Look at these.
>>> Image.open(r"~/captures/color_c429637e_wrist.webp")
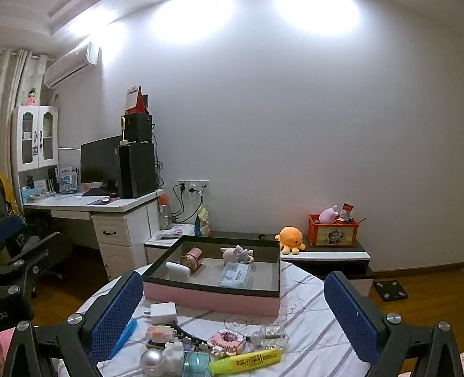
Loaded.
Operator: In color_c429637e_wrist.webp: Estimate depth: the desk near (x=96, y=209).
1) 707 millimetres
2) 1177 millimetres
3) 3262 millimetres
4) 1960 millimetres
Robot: 2
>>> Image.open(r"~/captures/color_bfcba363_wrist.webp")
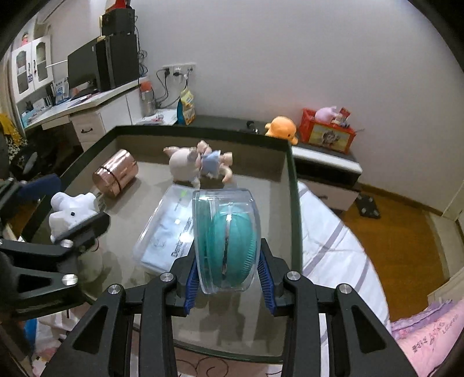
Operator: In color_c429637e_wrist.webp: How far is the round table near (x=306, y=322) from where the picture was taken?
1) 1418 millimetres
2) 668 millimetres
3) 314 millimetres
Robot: 3
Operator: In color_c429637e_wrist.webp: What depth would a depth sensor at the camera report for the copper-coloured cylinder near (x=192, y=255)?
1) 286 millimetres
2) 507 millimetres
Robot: 2
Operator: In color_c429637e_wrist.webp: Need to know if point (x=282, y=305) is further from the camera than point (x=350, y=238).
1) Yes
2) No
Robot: 2
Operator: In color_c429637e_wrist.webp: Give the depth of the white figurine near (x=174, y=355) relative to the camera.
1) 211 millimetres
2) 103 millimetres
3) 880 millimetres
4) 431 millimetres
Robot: 1
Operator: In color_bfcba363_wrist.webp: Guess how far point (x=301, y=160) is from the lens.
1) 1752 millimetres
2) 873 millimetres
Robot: 2
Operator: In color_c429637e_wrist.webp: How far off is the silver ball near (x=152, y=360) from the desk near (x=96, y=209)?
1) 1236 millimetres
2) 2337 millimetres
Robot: 1
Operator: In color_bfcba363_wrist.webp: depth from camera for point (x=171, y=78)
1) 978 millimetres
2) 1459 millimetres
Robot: 1
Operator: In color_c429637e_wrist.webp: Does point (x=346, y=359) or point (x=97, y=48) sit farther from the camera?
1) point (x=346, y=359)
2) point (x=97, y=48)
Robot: 2
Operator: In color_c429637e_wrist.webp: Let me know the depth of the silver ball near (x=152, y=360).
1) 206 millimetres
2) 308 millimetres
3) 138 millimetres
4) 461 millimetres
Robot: 1
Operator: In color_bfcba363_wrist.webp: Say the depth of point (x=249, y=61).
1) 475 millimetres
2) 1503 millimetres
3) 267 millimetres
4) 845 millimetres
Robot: 4
